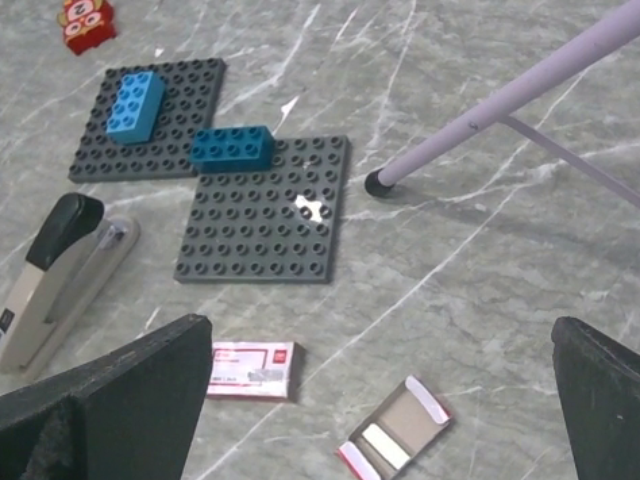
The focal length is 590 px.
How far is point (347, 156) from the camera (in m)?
0.486
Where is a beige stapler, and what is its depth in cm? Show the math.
Location: (83, 241)
Edge pixels: (26, 267), (85, 307)
Size in pixels = √((85 - 26)² + (307 - 267)²) = 71 px
Physical size ≈ 5.5 cm
Depth = focal length × physical size / size in pixels = 590 × 5.5 / 71 = 45.7 cm
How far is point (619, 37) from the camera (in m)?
0.225
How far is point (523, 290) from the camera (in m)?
0.406
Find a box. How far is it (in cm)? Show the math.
Location: (409, 419)
Edge pixels: (354, 474), (433, 395)
Size in pixels = √((433 - 354)² + (474 - 395)²) = 112 px
Physical size ≈ 7.0 cm
Depth = focal length × physical size / size in pixels = 590 × 7.0 / 112 = 36.9 cm
